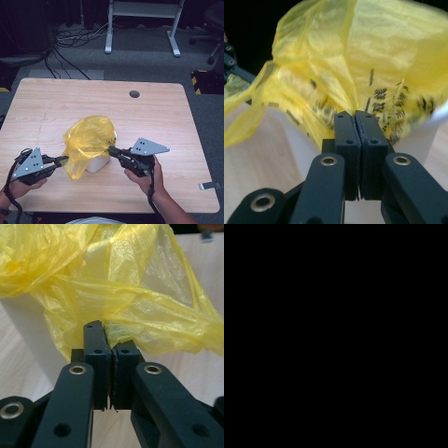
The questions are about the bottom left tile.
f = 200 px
Query: Is pixel (17, 379) nearer the camera than pixel (99, 403) is?
Result: No.
Query: Tell me: pixel (105, 339) or pixel (218, 374), which is nearer the camera?
Result: Of pixel (105, 339) and pixel (218, 374), the one in front from the camera's view is pixel (105, 339).
Query: Pixel (118, 336) and pixel (212, 248): how much farther off is the second one?
Result: Pixel (212, 248) is more remote from the camera than pixel (118, 336) by 13.5 inches.
Query: How far does pixel (104, 334) lie from the point of view of this shot?
Result: The range from the camera to pixel (104, 334) is 3.8 inches.
